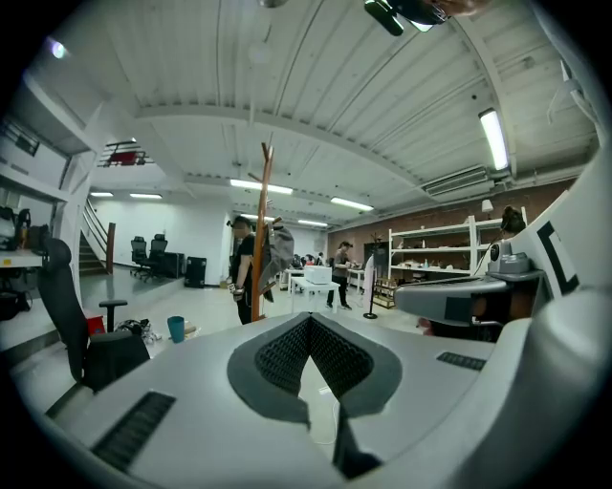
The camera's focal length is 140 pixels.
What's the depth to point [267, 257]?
Roughly 0.57 m from the viewpoint.
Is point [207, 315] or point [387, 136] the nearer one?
Point [387, 136], by the look of it.
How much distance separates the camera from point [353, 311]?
It's about 2.83 m away.
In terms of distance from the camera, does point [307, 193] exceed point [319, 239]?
No.
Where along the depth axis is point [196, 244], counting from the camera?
3.66 m.
